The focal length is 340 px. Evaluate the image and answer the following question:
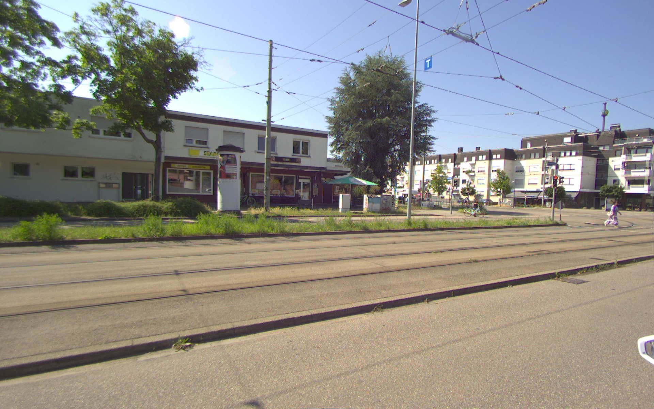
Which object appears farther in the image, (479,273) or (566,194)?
(566,194)

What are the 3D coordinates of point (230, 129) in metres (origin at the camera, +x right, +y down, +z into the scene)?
(-8.14, -6.13, 27.50)

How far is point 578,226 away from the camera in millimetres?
18650

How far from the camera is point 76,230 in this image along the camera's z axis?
8959 millimetres

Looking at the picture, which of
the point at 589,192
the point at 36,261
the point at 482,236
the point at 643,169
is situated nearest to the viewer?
the point at 36,261

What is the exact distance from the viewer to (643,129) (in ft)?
214

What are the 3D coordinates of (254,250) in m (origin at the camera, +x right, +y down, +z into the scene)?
(-1.89, 1.04, 8.43)

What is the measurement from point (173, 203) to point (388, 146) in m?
29.6

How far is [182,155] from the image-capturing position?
25682mm

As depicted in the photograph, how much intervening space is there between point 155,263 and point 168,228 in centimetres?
338

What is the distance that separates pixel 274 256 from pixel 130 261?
2857 millimetres

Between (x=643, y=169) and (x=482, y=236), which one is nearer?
(x=482, y=236)

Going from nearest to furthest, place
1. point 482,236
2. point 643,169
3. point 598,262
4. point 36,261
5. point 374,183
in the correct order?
point 36,261 → point 598,262 → point 482,236 → point 374,183 → point 643,169

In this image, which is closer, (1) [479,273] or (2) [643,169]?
(1) [479,273]

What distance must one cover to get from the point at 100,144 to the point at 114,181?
3048mm

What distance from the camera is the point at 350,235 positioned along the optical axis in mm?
11853

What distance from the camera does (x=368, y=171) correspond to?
41510 millimetres

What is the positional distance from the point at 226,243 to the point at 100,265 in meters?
3.28

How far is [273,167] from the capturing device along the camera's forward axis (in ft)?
103

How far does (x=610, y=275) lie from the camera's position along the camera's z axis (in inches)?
289

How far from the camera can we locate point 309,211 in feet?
78.2

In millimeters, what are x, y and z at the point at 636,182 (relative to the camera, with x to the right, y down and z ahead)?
(57195, -4296, 62594)

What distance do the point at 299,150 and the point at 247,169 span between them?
4.97 meters
